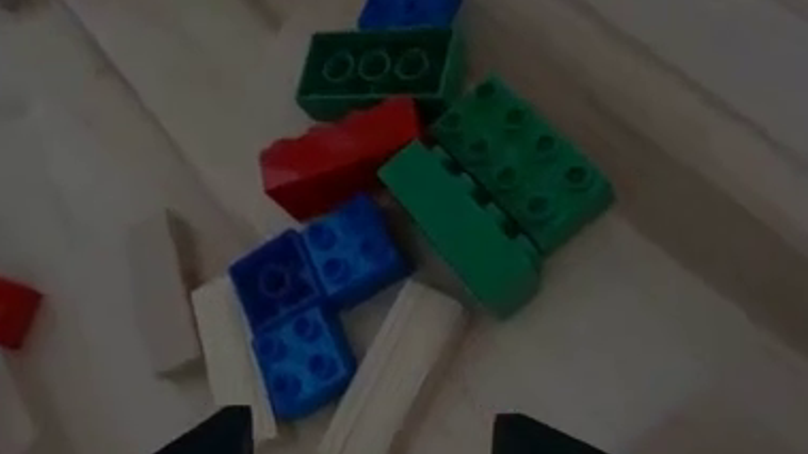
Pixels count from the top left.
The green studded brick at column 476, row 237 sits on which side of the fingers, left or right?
Right
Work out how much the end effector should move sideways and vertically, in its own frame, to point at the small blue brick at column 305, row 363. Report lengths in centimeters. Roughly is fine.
1 centimeter left and 5 centimeters down
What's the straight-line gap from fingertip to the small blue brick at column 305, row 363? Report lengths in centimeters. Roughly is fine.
15 centimeters
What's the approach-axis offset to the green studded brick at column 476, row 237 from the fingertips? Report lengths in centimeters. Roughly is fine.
13 centimeters
